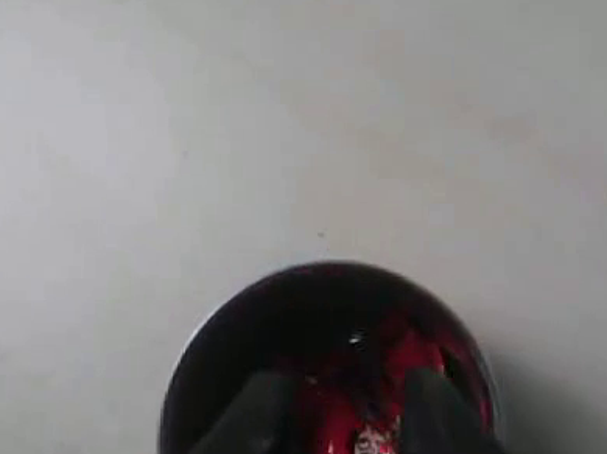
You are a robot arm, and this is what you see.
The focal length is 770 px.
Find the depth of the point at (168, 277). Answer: I'd say 24.0 cm.
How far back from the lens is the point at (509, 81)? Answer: 24.0 cm from the camera.
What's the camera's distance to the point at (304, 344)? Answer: 18.1 cm from the camera.
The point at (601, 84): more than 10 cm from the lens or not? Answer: Yes
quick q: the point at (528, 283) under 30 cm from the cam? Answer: Yes
